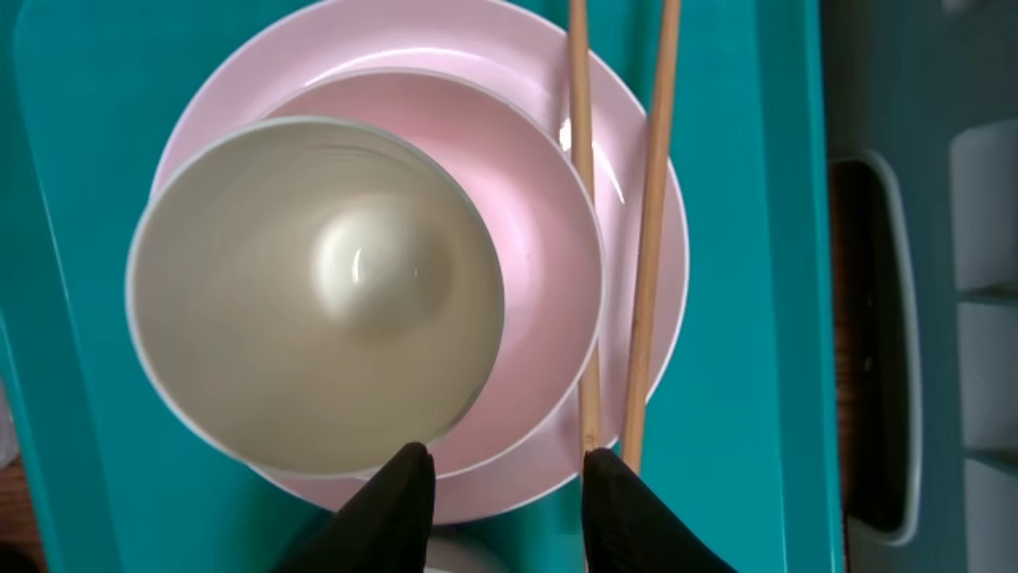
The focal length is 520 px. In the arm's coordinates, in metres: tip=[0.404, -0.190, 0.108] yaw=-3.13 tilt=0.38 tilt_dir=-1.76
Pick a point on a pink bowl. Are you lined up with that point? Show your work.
Pink bowl: at (532, 207)
Where the gripper would land: (484, 351)
Gap right in the picture: about 0.017 m
Gap up in the picture: about 0.056 m
Picture right, in the arm's axes = (cos(yaw), sin(yaw)) = (cos(-3.13), sin(-3.13)) = (-1.000, -0.012)
Picture up, in the arm's axes = (-sin(yaw), cos(yaw)) = (0.012, -1.000)
Move = gap right * picture right + gap up * picture up = 0.017 * (-1.000, -0.012) + 0.056 * (0.012, -1.000) = (-0.016, -0.056) m
New position = tip + move = (0.404, -0.190) + (-0.016, -0.056) = (0.388, -0.246) m
Distance to move = sqrt((-0.016)^2 + (-0.056)^2) = 0.058 m
Lined up (within 0.02 m)? 0.058 >= 0.02, so no
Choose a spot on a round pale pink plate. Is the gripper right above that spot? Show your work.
Round pale pink plate: at (479, 40)
Where the gripper would land: (484, 351)
Gap right in the picture: about -0.004 m
Gap up in the picture: about 0.111 m
Picture right, in the arm's axes = (cos(yaw), sin(yaw)) = (cos(-3.13), sin(-3.13)) = (-1.000, -0.012)
Picture up, in the arm's axes = (-sin(yaw), cos(yaw)) = (0.012, -1.000)
Move = gap right * picture right + gap up * picture up = -0.004 * (-1.000, -0.012) + 0.111 * (0.012, -1.000) = (0.005, -0.111) m
New position = tip + move = (0.404, -0.190) + (0.005, -0.111) = (0.409, -0.301) m
Distance to move = sqrt(0.005^2 + (-0.111)^2) = 0.111 m
Lined up (within 0.02 m)? 0.111 >= 0.02, so no
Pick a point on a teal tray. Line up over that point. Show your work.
Teal tray: at (150, 506)
Where the gripper would land: (484, 351)
Gap right in the picture: about -0.131 m
Gap up in the picture: about -0.062 m
Picture right, in the arm's axes = (cos(yaw), sin(yaw)) = (cos(-3.13), sin(-3.13)) = (-1.000, -0.012)
Picture up, in the arm's axes = (-sin(yaw), cos(yaw)) = (0.012, -1.000)
Move = gap right * picture right + gap up * picture up = -0.131 * (-1.000, -0.012) + (-0.062) * (0.012, -1.000) = (0.130, 0.064) m
New position = tip + move = (0.404, -0.190) + (0.130, 0.064) = (0.534, -0.126) m
Distance to move = sqrt(0.130^2 + 0.064^2) = 0.145 m
Lined up to begin with (within 0.02 m)? 0.145 >= 0.02, so no
